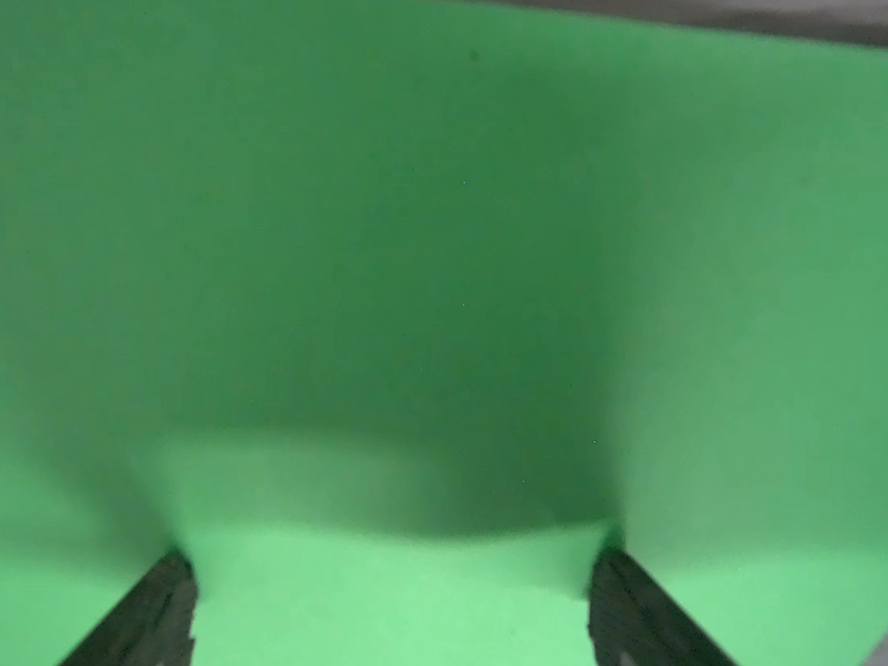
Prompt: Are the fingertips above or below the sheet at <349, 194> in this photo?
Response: below

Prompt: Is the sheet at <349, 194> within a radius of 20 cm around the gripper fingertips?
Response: yes

